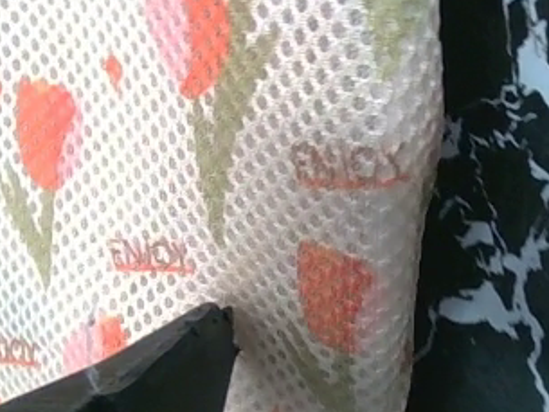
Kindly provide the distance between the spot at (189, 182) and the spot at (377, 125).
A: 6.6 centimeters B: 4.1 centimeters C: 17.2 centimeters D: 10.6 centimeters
B: 4.1 centimeters
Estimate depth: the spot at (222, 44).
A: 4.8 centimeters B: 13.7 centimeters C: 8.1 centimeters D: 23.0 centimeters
B: 13.7 centimeters
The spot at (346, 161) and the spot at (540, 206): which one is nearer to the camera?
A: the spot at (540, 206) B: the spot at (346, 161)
B: the spot at (346, 161)
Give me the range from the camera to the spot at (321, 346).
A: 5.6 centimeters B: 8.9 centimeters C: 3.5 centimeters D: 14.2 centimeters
D: 14.2 centimeters
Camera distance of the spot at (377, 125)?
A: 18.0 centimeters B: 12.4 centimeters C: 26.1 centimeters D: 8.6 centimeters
B: 12.4 centimeters
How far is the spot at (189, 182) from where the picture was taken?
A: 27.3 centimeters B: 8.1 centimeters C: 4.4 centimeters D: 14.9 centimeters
D: 14.9 centimeters
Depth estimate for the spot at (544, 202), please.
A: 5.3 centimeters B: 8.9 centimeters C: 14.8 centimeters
C: 14.8 centimeters
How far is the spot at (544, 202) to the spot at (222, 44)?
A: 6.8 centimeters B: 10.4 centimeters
A: 6.8 centimeters
